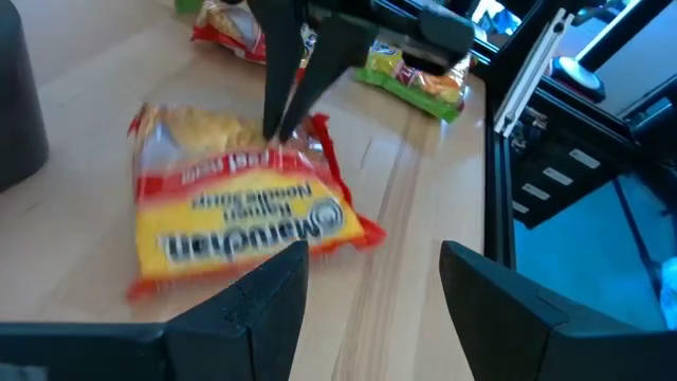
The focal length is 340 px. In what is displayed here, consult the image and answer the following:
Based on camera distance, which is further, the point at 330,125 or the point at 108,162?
the point at 330,125

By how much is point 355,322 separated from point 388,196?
0.108 m

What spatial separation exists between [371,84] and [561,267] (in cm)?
169.8

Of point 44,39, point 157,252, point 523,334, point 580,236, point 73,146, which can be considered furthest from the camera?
point 580,236

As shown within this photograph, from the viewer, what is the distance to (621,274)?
178.8 cm

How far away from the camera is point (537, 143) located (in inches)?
19.96

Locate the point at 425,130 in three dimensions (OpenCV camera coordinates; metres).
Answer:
(0.086, -0.065, 0.351)

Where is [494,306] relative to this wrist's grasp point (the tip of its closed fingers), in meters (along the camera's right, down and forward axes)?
(0.023, 0.005, -0.036)

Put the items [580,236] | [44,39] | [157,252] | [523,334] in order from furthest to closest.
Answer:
[580,236]
[44,39]
[157,252]
[523,334]

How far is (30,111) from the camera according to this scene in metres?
0.160

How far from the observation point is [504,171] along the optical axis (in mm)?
354

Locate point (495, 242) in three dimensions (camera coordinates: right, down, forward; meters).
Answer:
(0.131, 0.042, 0.290)

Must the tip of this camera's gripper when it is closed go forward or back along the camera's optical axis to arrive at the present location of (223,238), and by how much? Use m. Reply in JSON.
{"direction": "forward", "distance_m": 0.070}

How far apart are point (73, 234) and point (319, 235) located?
0.128 metres

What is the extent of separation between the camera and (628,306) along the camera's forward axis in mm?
1660

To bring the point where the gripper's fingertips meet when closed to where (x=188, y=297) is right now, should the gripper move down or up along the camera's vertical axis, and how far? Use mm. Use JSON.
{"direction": "down", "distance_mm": 35}

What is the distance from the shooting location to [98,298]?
163 mm

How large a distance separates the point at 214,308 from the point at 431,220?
0.237 metres

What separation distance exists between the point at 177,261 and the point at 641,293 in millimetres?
2329

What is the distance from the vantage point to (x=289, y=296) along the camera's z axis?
0.265 feet

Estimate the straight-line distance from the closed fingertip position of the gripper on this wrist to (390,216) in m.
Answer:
0.159

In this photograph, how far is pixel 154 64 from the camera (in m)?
0.263

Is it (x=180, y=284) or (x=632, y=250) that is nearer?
(x=180, y=284)

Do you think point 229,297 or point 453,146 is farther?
point 453,146

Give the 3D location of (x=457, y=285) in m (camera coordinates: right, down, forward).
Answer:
(0.031, 0.025, 0.092)

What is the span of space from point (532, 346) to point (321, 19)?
0.205m

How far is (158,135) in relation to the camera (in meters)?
0.204
